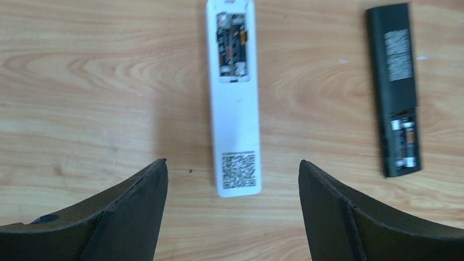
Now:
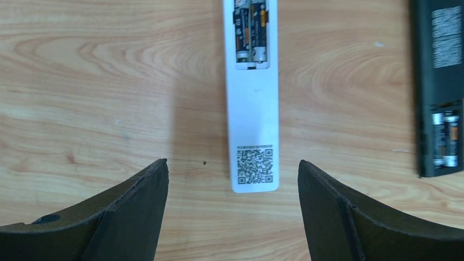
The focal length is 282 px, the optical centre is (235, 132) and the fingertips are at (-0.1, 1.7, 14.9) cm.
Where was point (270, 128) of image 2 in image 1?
[252, 135]
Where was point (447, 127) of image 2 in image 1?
[404, 132]
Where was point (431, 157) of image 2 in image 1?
[393, 159]
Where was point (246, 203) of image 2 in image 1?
[231, 208]
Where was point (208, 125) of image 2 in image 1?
[193, 135]
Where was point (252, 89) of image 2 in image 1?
[235, 100]
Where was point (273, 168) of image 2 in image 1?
[255, 172]
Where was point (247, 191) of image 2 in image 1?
[233, 195]
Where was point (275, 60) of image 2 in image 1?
[255, 74]
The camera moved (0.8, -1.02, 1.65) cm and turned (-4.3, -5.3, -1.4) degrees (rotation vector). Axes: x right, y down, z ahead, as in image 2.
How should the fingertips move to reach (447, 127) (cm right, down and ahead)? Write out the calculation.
In image 1: (404, 132)
Lens distortion: small
With the camera's turn undone = (404, 132) rotated by (4.3, 5.3, 1.4) degrees = (442, 115)
Parallax in y = 115 - 127 = -12 px
Pixels from centre = 115 - 132 = -17 px
Depth = (focal length * move down - pixels from centre * move ahead) / parallax = (282 * (-1.02) - (-17) * 1.65) / (-12) = (-287.64 - (-28.05)) / (-12) = -259.59 / (-12) = 21.6 cm
Right of the camera ≈ 16.4 cm
Down from the camera ≈ -0.4 cm
From the fingertips = (right, down, depth) - fingertips = (16.4, -0.4, 21.6) - (-0.1, 1.7, 14.9) = (16.5, -2.1, 6.7) cm
Between the fingers? no
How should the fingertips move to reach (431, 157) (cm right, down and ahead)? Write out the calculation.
In image 1: (393, 159)
Lens distortion: small
With the camera's turn undone = (393, 159) rotated by (4.3, 5.3, 1.4) degrees = (428, 143)
Parallax in y = 143 - 157 = -14 px
Pixels from centre = 143 - 132 = 11 px
Depth = (focal length * move down - pixels from centre * move ahead) / parallax = (282 * (-1.02) - 11 * 1.65) / (-14) = (-287.64 - 18.15) / (-14) = -305.79 / (-14) = 21.8 cm
Right of the camera ≈ 15.3 cm
Down from the camera ≈ 2.0 cm
From the fingertips = (right, down, depth) - fingertips = (15.3, 2.0, 21.8) - (-0.1, 1.7, 14.9) = (15.4, 0.3, 6.9) cm
Between the fingers? no
